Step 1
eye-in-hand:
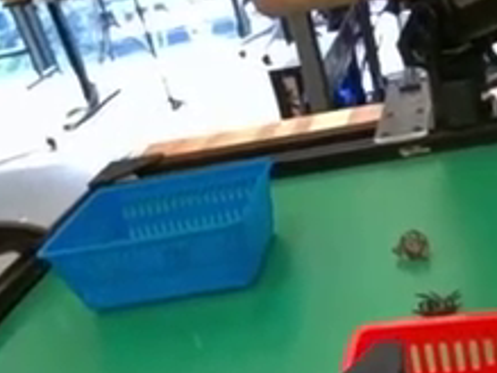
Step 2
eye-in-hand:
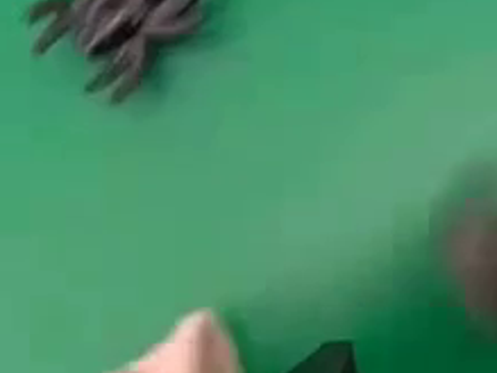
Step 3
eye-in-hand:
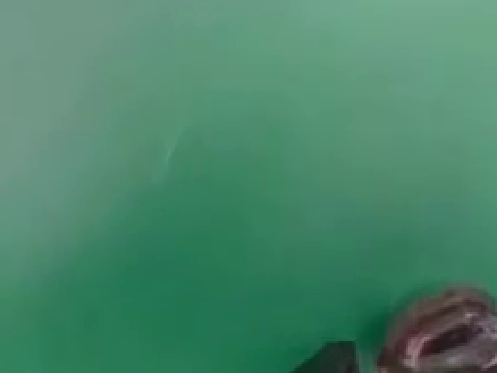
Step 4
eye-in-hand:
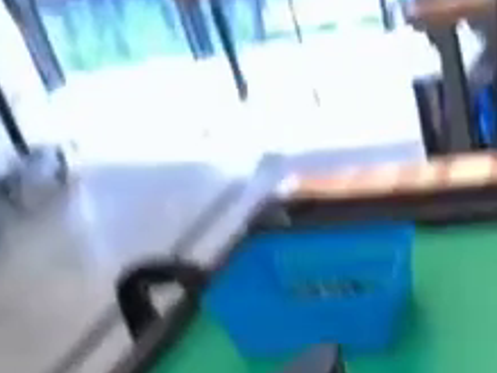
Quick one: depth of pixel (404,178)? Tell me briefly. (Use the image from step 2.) About 0.12 metres from the camera.
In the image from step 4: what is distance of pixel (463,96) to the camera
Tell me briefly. Roughly 2.06 metres.
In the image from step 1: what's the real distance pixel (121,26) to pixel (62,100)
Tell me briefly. Somewhere around 0.48 metres.
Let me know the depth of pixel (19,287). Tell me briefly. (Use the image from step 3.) The depth is 0.10 metres.
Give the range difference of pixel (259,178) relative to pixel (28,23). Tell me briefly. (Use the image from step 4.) Close to -0.93 metres.
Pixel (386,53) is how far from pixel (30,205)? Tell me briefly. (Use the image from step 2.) Best guess: 0.06 metres.
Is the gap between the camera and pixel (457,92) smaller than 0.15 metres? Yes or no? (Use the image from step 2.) Yes
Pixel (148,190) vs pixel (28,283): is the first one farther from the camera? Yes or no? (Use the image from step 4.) Yes
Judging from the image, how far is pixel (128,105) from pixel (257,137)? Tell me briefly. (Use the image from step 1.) approx 3.28 metres
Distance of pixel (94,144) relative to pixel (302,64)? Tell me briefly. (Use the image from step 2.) Roughly 0.04 metres.
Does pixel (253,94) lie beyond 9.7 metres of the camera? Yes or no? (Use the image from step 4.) No
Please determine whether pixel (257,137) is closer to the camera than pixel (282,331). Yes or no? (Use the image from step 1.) No
